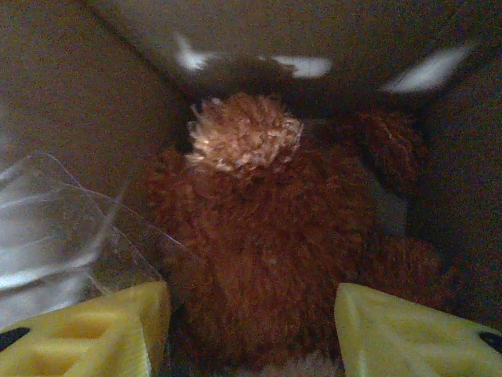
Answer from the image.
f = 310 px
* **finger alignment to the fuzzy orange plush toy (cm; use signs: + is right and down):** 0.7, -1.8
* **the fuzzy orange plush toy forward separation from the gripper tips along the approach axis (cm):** 2.7
